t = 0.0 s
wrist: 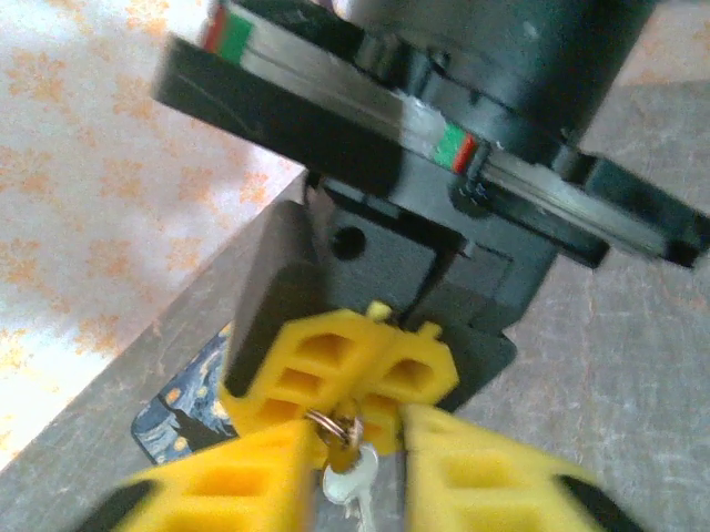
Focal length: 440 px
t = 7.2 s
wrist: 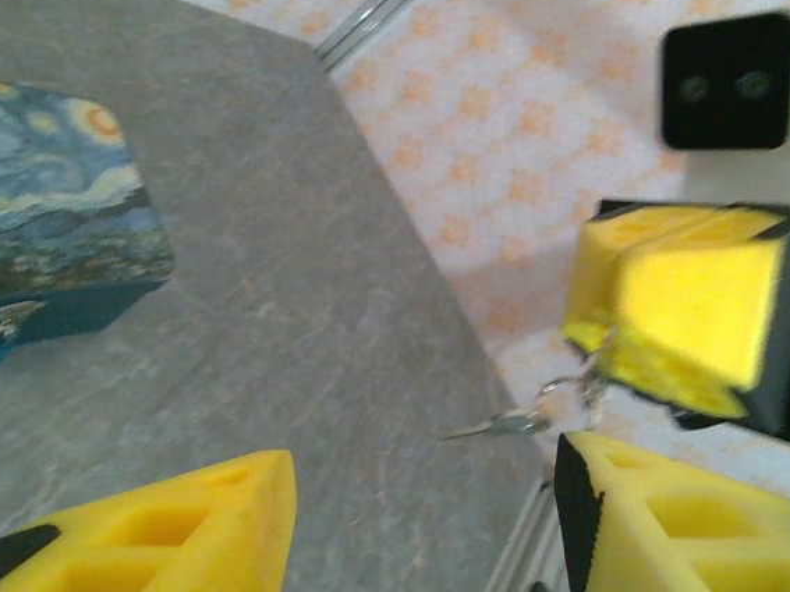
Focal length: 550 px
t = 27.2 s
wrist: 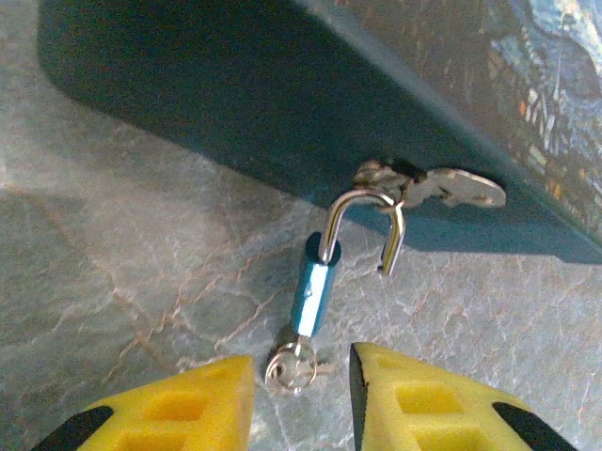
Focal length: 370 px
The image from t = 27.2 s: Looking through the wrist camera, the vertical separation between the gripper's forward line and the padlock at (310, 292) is 0.2 inches up.
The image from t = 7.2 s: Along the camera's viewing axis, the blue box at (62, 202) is 11.5 inches out.
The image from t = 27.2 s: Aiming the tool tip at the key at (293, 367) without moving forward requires 0.1 inches to the left and 1.2 inches down.
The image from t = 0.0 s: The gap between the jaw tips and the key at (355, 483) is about 1.0 inches.
